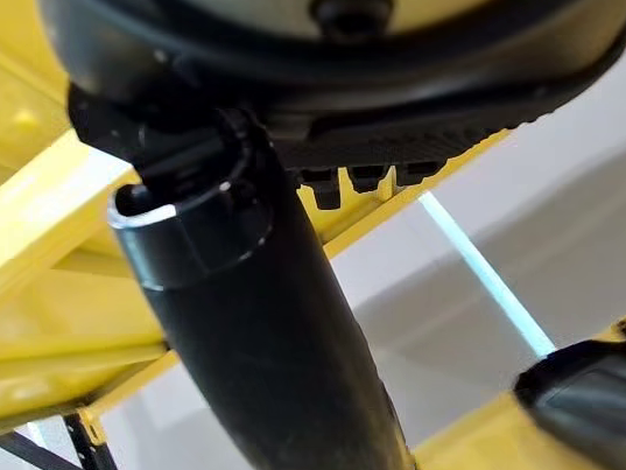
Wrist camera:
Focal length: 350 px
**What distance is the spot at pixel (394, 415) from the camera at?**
91 mm

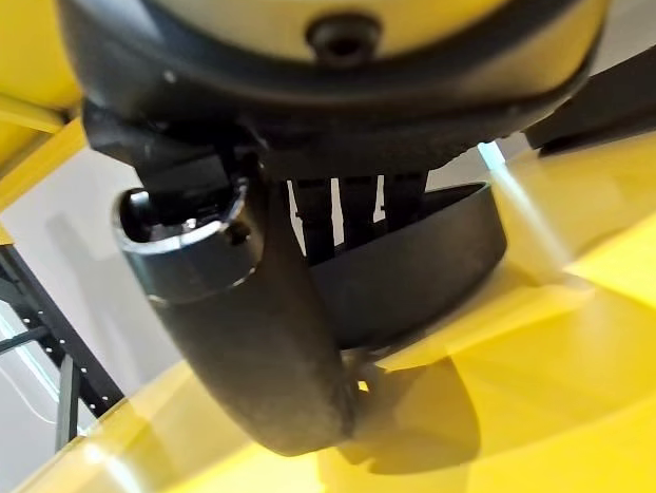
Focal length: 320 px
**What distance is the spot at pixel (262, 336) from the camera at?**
66 mm

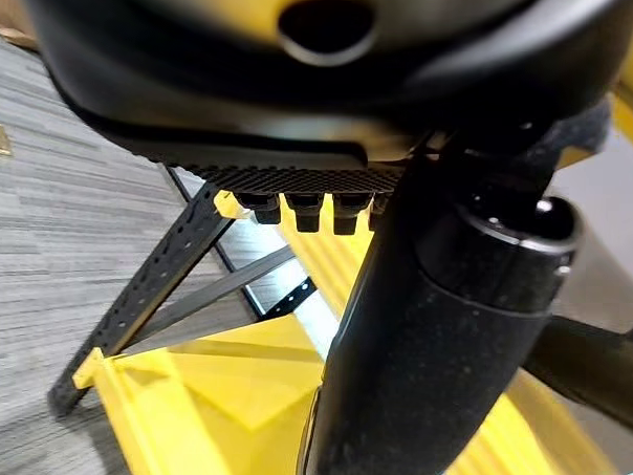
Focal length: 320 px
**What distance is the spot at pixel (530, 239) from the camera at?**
59 mm

